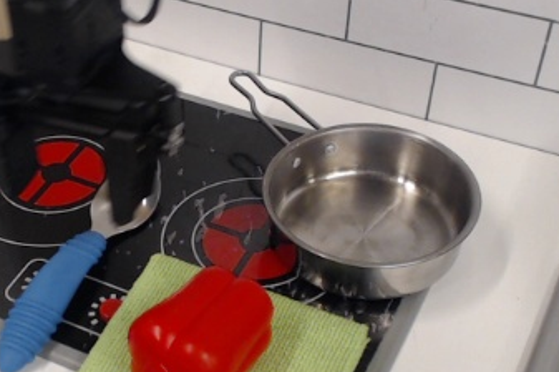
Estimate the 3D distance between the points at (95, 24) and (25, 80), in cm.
3.6
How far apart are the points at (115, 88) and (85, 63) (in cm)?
1.5
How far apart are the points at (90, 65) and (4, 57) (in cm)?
4.0
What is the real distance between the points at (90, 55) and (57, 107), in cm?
3.1
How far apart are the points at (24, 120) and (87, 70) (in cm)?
4.4
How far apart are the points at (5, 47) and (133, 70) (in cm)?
5.8
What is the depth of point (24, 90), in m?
0.427
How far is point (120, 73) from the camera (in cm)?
40.1
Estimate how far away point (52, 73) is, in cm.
39.4
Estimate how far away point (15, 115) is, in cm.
42.5
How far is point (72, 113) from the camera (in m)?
0.413
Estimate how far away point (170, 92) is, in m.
0.391
